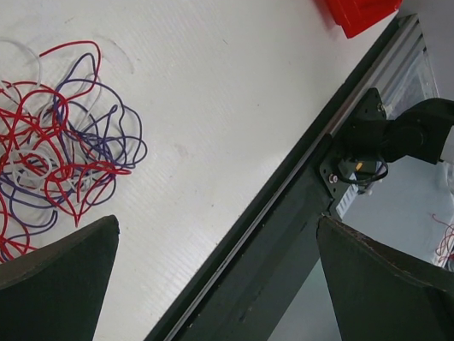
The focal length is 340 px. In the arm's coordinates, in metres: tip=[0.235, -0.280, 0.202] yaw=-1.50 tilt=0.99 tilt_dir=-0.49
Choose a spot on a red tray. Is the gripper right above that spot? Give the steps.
Red tray: pixel (359, 3)
Where the gripper would land: (89, 188)
Offset right in the image ≈ 0.355 m
Offset up in the image ≈ 0.232 m
Image right, in the arm's axes = (cos(yaw), sin(yaw)) = (cos(-1.50), sin(-1.50)) = (0.071, -0.997)
Image up, in the arm's axes = (-sin(yaw), cos(yaw)) = (0.997, 0.071)
Move = offset right × image right + offset up × image up = 0.355 × (0.071, -0.997) + 0.232 × (0.997, 0.071) = (0.257, -0.337) m
New position = tip + move = (0.235, -0.280) + (0.257, -0.337) = (0.492, -0.617) m
Distance to move = √(0.257² + (-0.337)²) = 0.424 m
Lined up (within 0.02 m)? 0.424 ≥ 0.02, so no
